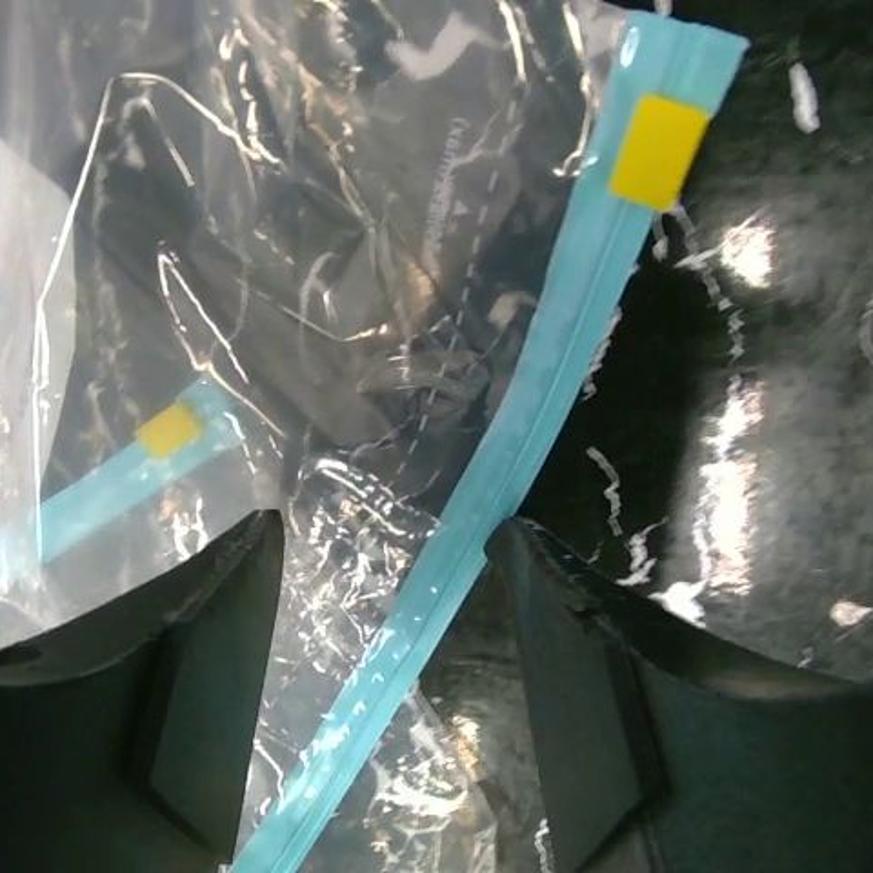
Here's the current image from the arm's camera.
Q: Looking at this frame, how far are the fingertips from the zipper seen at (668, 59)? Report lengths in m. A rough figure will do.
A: Close to 0.10 meters.
